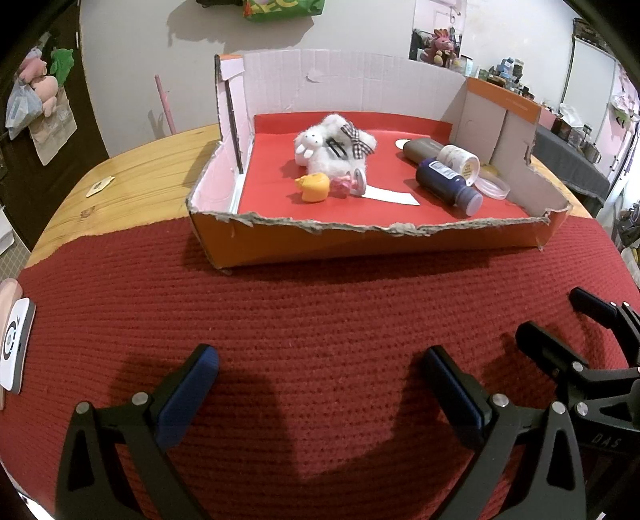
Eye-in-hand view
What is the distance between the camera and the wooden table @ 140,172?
Roughly 24 cm.

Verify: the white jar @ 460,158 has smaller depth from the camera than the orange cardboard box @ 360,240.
No.

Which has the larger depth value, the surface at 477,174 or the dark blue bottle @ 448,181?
The surface at 477,174.

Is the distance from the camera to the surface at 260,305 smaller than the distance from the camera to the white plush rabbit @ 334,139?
Yes.

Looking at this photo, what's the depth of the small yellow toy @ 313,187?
Roughly 15 cm.

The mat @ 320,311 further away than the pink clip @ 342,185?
No.

